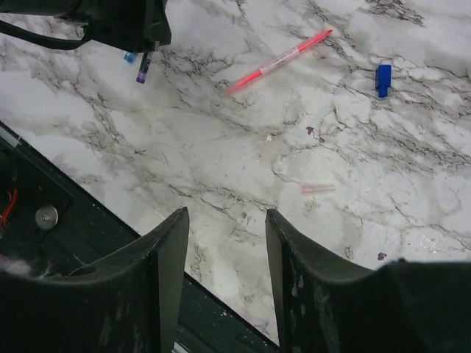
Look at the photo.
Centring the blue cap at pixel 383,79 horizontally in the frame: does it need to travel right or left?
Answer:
left
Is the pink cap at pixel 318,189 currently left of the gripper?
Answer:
no
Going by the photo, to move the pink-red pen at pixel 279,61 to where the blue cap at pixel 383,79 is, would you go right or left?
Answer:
right
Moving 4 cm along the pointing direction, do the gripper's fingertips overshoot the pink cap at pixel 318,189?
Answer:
no
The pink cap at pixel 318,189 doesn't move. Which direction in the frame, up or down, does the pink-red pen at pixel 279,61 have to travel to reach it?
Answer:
down
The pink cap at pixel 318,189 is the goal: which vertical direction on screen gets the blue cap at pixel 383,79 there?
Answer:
down
